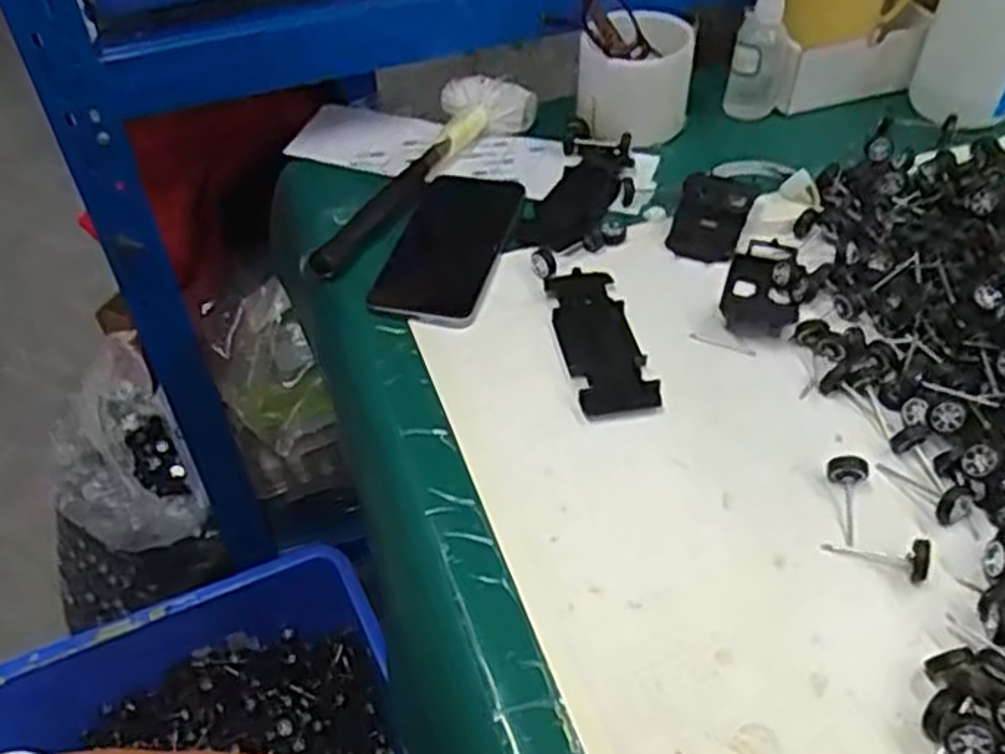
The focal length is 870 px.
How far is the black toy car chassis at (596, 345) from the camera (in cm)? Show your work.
Edge pixels: (575, 269), (627, 416)
Actual size ≈ 9.8 cm
Size in the image = √((627 - 575)² + (416 - 269)²) = 156 px
Distance = focal length × actual size / size in the image = 870 × 9.8 / 156 = 54.7 cm
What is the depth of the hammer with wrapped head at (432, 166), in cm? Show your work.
Edge pixels: (308, 266), (516, 87)
Actual size ≈ 21.4 cm
Size in the image = √((516 - 308)² + (266 - 87)²) = 274 px
Distance = focal length × actual size / size in the image = 870 × 21.4 / 274 = 67.9 cm
